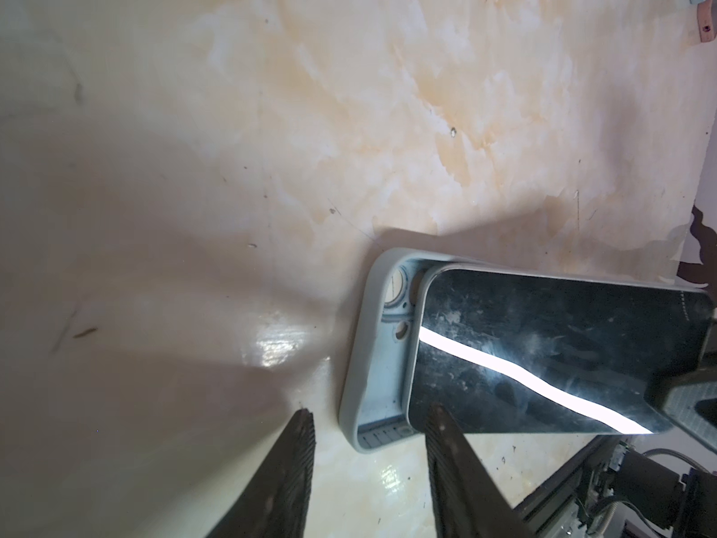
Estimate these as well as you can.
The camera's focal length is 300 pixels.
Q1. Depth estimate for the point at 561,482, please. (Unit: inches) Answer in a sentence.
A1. The distance between the lens and the point at 561,482 is 11.9 in.

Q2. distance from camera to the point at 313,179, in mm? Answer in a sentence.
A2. From the lens, the point at 313,179 is about 92 mm away.

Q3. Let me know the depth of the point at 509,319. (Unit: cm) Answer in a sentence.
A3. The point at 509,319 lies at roughly 12.3 cm from the camera.

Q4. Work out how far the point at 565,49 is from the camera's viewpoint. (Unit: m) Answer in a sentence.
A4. The camera sees the point at 565,49 at a depth of 0.164 m.

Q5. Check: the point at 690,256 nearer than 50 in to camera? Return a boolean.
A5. true

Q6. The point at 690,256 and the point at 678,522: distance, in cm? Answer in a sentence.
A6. The distance of the point at 690,256 from the point at 678,522 is about 46.5 cm.

